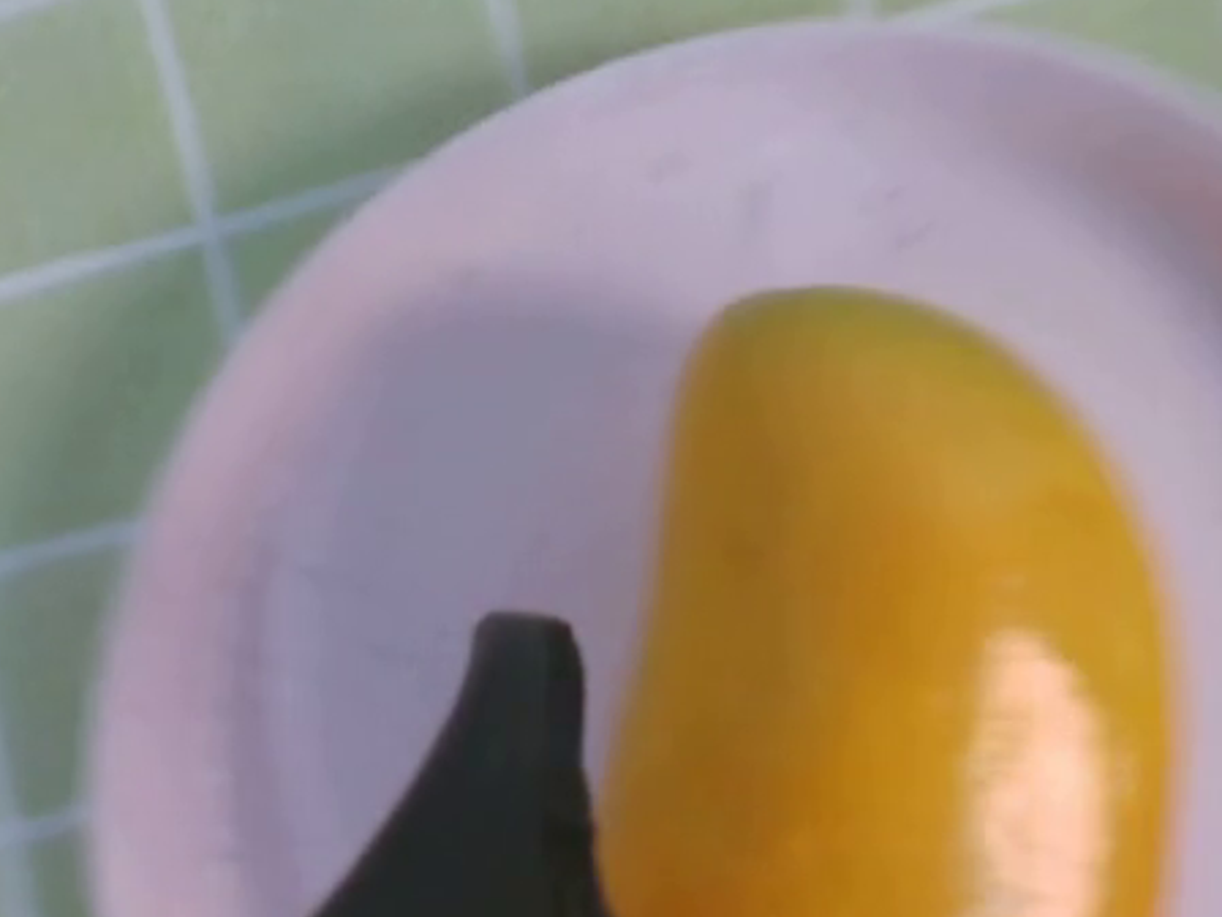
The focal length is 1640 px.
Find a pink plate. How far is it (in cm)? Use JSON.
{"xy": [423, 450], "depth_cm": 23.4}
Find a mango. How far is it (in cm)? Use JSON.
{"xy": [888, 790], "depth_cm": 16.7}
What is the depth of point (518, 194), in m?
0.225
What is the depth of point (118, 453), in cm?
24.2
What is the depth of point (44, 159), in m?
0.244
